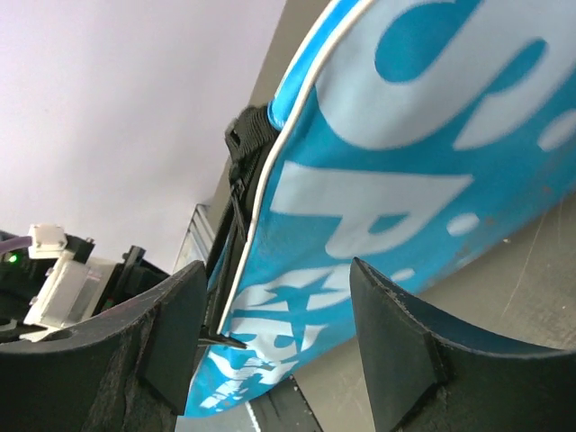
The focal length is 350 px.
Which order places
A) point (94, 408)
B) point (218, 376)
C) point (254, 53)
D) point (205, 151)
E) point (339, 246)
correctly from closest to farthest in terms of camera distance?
point (94, 408)
point (339, 246)
point (218, 376)
point (254, 53)
point (205, 151)

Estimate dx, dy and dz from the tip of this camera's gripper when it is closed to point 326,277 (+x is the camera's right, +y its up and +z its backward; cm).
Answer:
(2.9, -1.9, -8.5)

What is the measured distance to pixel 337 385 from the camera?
430mm

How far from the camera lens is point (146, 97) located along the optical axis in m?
0.667

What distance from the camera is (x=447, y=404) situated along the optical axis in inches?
2.50

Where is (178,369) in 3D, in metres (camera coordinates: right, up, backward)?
(-0.034, -0.046, -0.108)

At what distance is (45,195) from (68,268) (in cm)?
56.9

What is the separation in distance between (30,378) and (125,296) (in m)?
0.253

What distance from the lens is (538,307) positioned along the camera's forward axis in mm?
273

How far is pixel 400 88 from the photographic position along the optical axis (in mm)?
138

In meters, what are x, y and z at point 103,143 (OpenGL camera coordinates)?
(-0.356, 0.146, -0.678)

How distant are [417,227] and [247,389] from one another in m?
0.303

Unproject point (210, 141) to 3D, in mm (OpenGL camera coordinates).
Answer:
(-171, 170, -774)

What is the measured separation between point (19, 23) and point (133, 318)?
0.665 m

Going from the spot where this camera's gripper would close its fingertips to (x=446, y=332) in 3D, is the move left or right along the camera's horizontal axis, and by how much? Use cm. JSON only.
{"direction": "right", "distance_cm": 3.9}

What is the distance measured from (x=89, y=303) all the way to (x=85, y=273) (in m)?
0.038

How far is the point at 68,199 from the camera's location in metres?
0.705

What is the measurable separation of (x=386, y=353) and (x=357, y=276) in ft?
0.131

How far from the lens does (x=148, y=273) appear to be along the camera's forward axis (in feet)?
0.936

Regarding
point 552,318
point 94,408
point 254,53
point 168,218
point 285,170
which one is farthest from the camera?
point 168,218

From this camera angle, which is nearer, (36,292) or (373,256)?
(373,256)

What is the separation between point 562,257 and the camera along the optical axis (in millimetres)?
265

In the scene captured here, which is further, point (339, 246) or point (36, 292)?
point (36, 292)

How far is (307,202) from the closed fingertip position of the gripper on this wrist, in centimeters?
4.3

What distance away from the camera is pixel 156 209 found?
808mm

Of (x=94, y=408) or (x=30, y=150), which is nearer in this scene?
(x=94, y=408)

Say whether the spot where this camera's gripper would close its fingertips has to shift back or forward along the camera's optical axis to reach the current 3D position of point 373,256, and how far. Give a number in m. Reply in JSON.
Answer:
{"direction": "forward", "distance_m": 0.076}
